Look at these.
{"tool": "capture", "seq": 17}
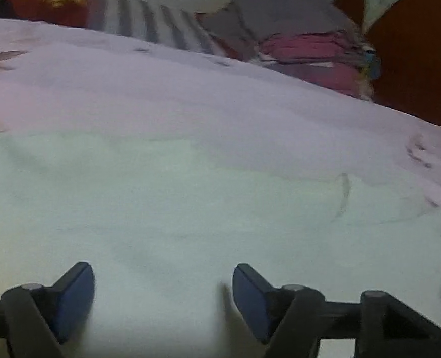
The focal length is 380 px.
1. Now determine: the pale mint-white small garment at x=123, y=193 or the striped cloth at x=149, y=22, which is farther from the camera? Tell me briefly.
The striped cloth is further.
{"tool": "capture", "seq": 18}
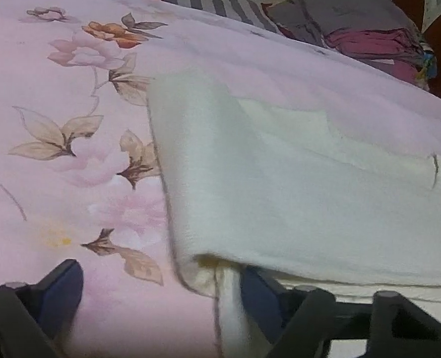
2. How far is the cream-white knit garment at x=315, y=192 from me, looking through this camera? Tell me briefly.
About 0.221 m from the camera.
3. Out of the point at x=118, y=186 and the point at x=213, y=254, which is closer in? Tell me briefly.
Going with the point at x=213, y=254.
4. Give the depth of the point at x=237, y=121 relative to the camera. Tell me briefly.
Depth: 0.240 m.
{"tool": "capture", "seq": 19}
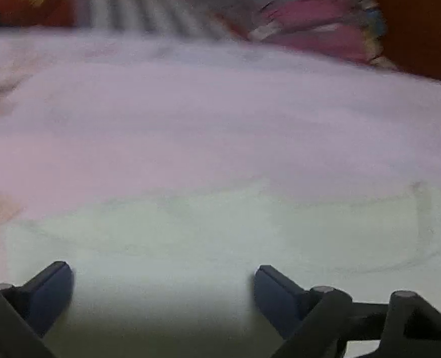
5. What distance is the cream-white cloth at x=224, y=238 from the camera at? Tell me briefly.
0.180 m or so.
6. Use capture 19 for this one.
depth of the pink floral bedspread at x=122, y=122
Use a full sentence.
The camera is 0.225 m from the pink floral bedspread at x=122, y=122.
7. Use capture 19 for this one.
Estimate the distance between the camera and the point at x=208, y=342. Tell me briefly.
The camera is 0.137 m from the point at x=208, y=342.
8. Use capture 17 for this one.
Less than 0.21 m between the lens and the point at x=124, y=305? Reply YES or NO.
YES
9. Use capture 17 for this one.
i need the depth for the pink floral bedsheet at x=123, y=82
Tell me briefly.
About 0.309 m from the camera.
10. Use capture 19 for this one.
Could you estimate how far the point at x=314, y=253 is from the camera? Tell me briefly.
About 0.188 m from the camera.
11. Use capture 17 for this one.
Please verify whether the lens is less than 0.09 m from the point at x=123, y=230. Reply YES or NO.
NO
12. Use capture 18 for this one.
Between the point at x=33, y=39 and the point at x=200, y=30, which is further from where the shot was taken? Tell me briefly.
Looks like the point at x=200, y=30.
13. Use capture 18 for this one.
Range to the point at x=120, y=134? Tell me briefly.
Depth: 0.207 m.
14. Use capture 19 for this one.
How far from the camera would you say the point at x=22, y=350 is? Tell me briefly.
It's roughly 0.062 m from the lens.
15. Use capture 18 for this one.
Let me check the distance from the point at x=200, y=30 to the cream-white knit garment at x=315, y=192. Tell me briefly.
Somewhere around 0.227 m.
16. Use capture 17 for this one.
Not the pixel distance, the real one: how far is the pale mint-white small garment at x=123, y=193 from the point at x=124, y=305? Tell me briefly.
It comes to 0.073 m.
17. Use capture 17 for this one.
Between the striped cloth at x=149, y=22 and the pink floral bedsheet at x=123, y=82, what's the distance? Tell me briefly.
About 1.155 m, straight-line.
